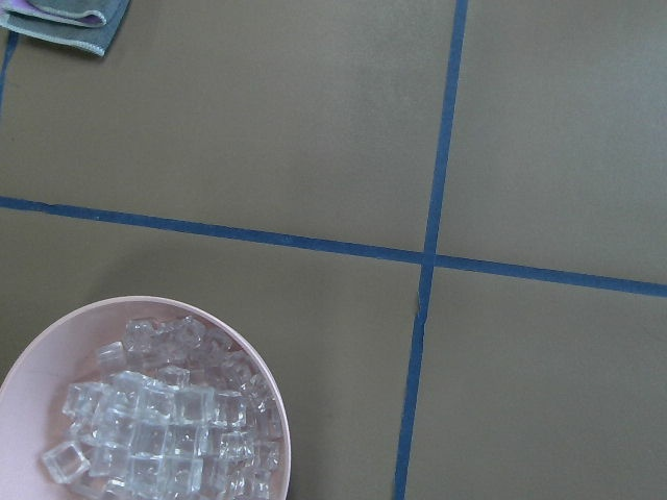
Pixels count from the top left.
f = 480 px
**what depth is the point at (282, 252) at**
approximately 41.3cm

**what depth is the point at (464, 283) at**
approximately 40.1cm

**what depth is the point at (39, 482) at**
approximately 34.5cm

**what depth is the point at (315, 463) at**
approximately 39.4cm

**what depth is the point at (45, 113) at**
approximately 43.8cm

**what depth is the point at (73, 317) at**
approximately 31.8cm

